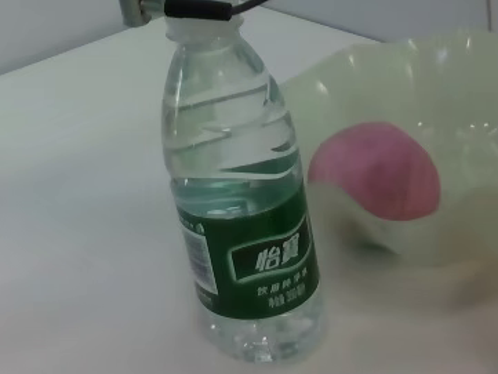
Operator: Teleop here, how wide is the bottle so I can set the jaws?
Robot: 2.3 in
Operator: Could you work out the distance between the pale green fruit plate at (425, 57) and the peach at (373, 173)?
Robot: 5.9 in
